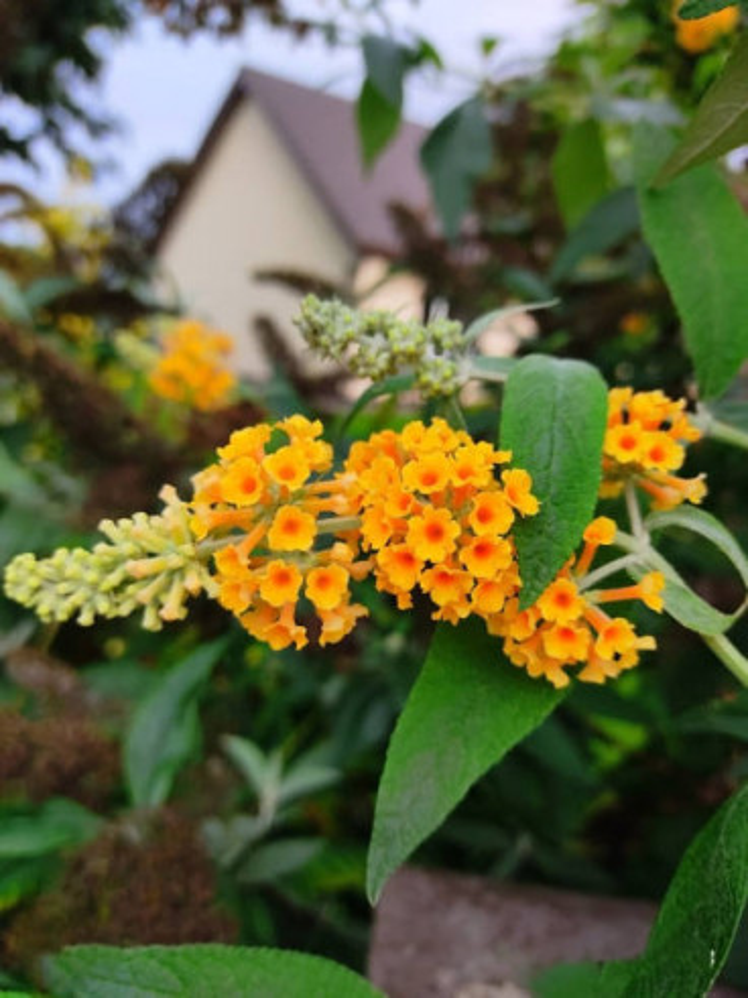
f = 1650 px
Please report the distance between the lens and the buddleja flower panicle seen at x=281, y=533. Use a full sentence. Looking through the camera, the buddleja flower panicle seen at x=281, y=533 is about 36.4 cm away.
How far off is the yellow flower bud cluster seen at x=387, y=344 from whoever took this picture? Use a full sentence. The distance between the lens and the yellow flower bud cluster seen at x=387, y=344 is 37.6 cm.
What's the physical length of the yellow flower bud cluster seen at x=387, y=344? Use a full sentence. From one end to the other, the yellow flower bud cluster seen at x=387, y=344 is roughly 4.0 cm.
